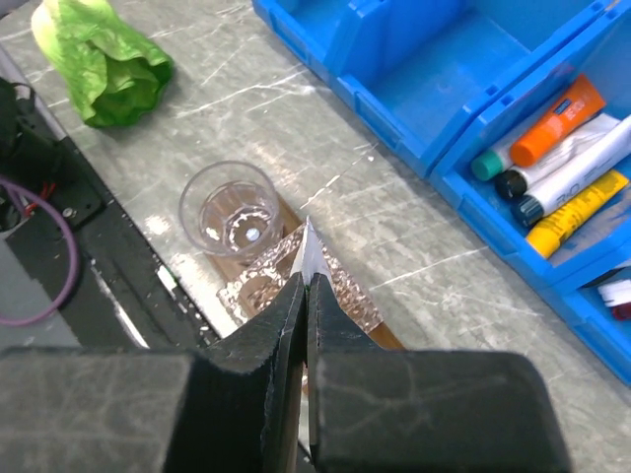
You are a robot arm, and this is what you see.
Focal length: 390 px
| distance camera to pixel (324, 208) | 43.8 cm |
| pixel (547, 123)/pixel (507, 381) farther from lens | pixel (547, 123) |
| nearer to lens (pixel (127, 140) / pixel (577, 174)) | pixel (577, 174) |
| distance from camera to pixel (602, 123) | 42.6 cm |
